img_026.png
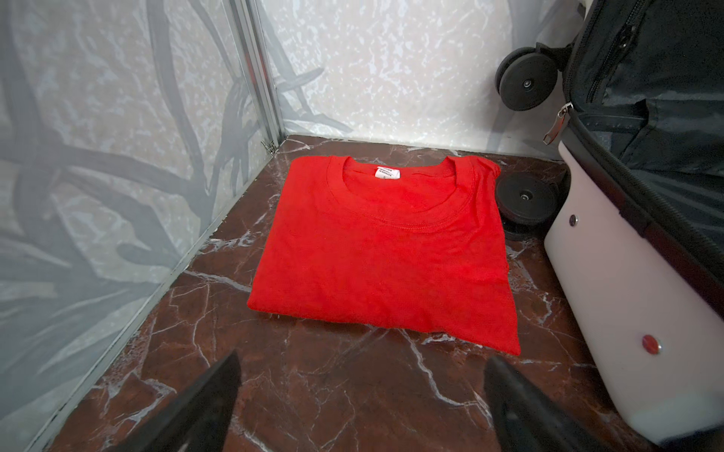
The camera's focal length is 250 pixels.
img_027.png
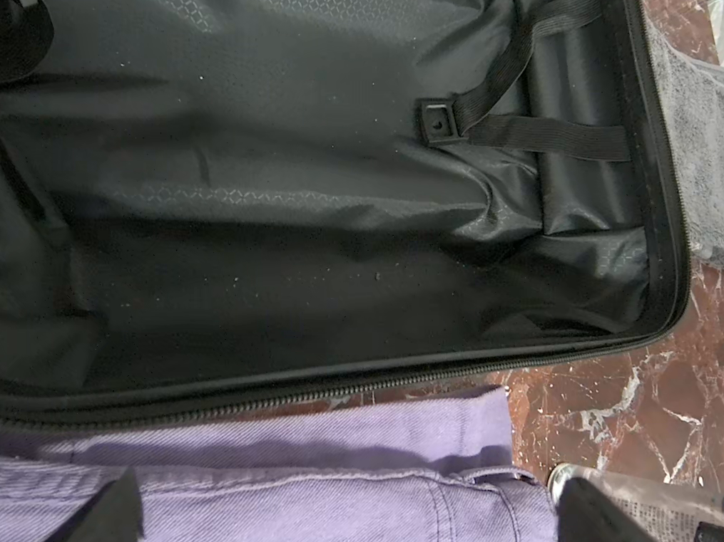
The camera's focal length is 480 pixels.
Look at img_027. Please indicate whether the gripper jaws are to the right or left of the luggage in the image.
right
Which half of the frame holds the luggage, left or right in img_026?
right
